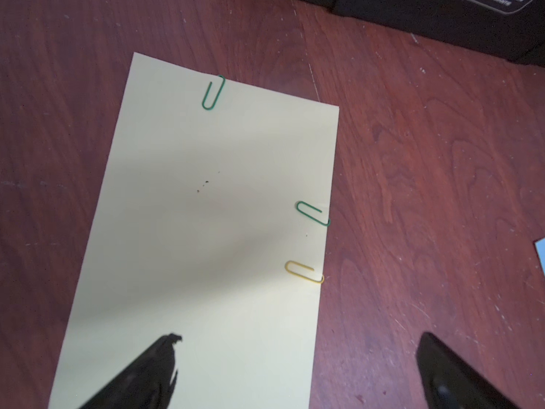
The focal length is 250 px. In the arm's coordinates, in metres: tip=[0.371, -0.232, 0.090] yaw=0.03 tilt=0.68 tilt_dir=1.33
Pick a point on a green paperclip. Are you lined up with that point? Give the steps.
Green paperclip: pixel (312, 213)
Where the gripper would land, going straight down: (275, 303)
Offset right in the image ≈ 0.027 m
Offset up in the image ≈ 0.058 m
Image right, in the arm's axes = (cos(yaw), sin(yaw)) = (cos(0.03), sin(0.03)) = (1.000, 0.030)
Image up, in the arm's axes = (-sin(yaw), cos(yaw)) = (-0.030, 1.000)
Move = offset right × image right + offset up × image up = 0.027 × (1.000, 0.030) + 0.058 × (-0.030, 1.000) = (0.025, 0.059) m
New position = tip + move = (0.371, -0.232) + (0.025, 0.059) = (0.396, -0.173) m
Distance to move = √(0.025² + 0.059²) = 0.064 m
Lined up (within 0.02 m)? 0.064 ≥ 0.02, so no
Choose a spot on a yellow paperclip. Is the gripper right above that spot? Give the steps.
Yellow paperclip: pixel (303, 272)
Where the gripper would land, going straight down: (275, 303)
Offset right in the image ≈ 0.021 m
Offset up in the image ≈ 0.018 m
Image right, in the arm's axes = (cos(yaw), sin(yaw)) = (cos(0.03), sin(0.03)) = (1.000, 0.030)
Image up, in the arm's axes = (-sin(yaw), cos(yaw)) = (-0.030, 1.000)
Move = offset right × image right + offset up × image up = 0.021 × (1.000, 0.030) + 0.018 × (-0.030, 1.000) = (0.020, 0.019) m
New position = tip + move = (0.371, -0.232) + (0.020, 0.019) = (0.391, -0.213) m
Distance to move = √(0.020² + 0.019²) = 0.028 m
Lined up (within 0.02 m)? 0.028 ≥ 0.02, so no
